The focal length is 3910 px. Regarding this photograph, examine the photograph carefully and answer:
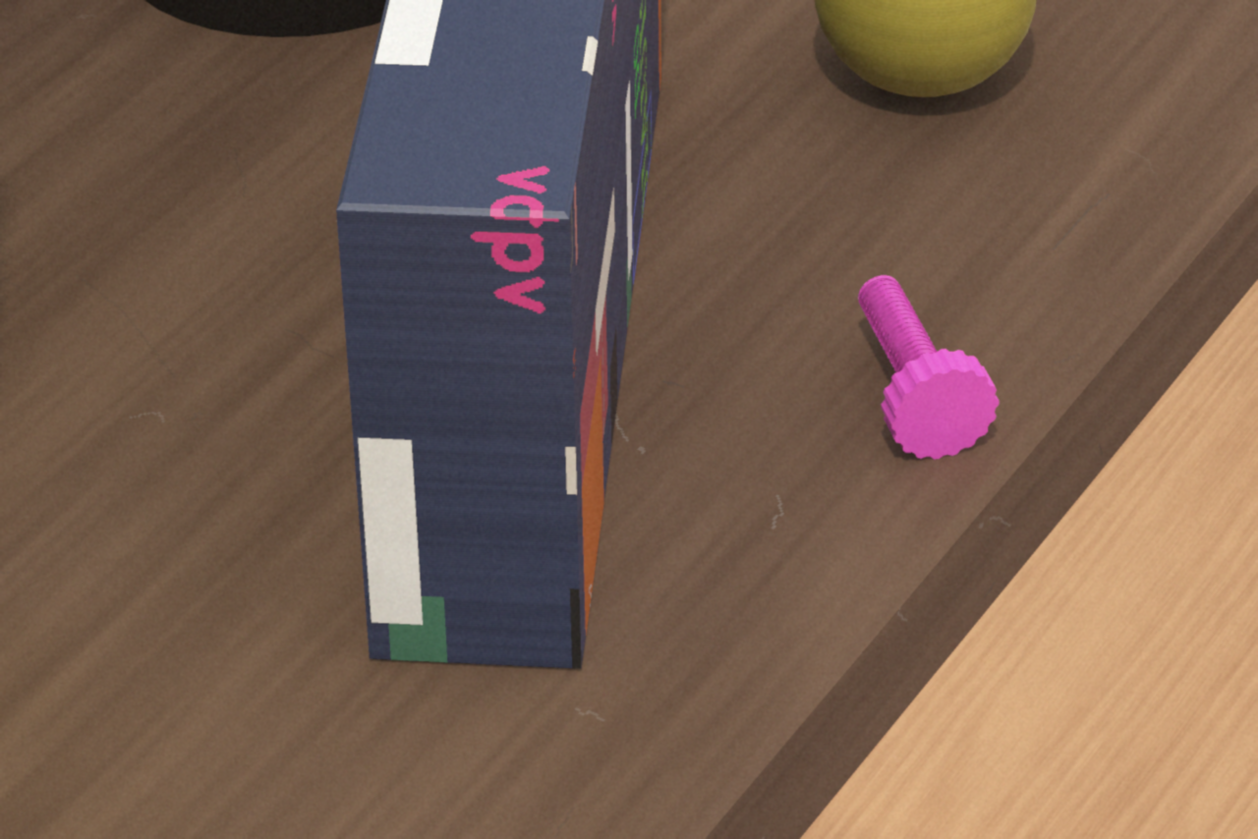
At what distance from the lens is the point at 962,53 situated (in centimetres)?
73.1

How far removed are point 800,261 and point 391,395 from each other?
138mm

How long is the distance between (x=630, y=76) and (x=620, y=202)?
2.5cm

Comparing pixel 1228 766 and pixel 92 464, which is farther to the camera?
pixel 1228 766

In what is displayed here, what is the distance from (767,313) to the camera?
70.1 centimetres

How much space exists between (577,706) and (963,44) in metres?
0.173

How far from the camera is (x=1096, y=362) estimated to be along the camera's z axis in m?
0.691

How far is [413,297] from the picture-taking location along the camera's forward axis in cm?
58.3

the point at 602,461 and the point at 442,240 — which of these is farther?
the point at 602,461

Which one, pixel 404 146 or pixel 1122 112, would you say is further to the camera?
pixel 1122 112

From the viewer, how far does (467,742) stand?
0.616 m

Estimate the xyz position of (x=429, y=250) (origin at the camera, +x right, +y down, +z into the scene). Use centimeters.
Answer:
(-2.9, -2.5, 57.7)

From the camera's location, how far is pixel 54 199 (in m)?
0.731

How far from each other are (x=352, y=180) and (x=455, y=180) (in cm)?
1.5

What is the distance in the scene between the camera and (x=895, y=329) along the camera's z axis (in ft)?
2.221

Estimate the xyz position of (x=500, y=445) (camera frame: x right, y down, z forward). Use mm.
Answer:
(-20, 4, 600)

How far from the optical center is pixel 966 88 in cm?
74.5
